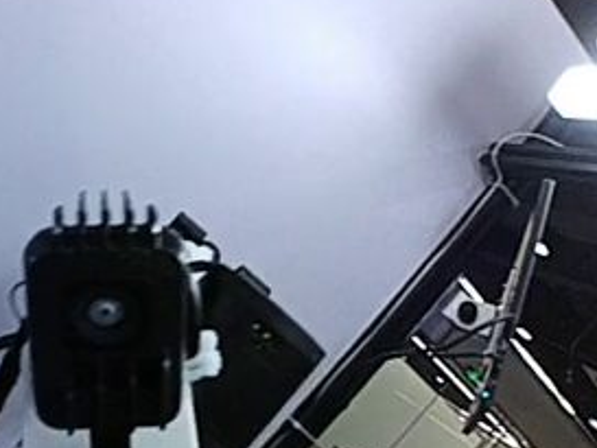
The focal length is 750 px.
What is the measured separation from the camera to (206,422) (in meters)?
0.268

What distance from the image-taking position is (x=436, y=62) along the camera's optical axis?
79.8 cm

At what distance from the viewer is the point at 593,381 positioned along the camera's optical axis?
518.2 centimetres

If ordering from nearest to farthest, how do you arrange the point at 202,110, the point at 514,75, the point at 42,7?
the point at 42,7, the point at 202,110, the point at 514,75

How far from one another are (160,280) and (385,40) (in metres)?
0.657

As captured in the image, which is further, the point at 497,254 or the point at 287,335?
the point at 497,254

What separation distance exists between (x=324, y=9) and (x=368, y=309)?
0.318 m

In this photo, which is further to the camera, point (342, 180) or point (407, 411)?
point (407, 411)

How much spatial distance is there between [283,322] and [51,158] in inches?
18.98

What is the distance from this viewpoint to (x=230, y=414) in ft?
0.886

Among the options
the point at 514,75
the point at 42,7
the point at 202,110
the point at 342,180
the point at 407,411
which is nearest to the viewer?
the point at 42,7

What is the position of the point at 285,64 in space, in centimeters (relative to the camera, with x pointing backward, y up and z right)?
(-74.7, 16.1, -1.1)

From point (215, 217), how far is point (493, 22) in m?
0.384

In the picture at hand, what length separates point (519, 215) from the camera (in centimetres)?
82.5

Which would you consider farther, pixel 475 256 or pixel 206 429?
pixel 475 256

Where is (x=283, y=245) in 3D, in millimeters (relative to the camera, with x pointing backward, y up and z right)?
(-766, -22, -16)

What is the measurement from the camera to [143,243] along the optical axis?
164 mm

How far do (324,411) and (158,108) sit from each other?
35.9cm

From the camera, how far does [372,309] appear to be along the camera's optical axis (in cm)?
80.5

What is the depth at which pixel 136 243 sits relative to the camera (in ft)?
0.537

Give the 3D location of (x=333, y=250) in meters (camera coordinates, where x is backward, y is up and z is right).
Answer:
(-0.784, -0.027, 0.036)

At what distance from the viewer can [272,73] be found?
744 mm

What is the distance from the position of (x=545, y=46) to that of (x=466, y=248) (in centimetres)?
26.0
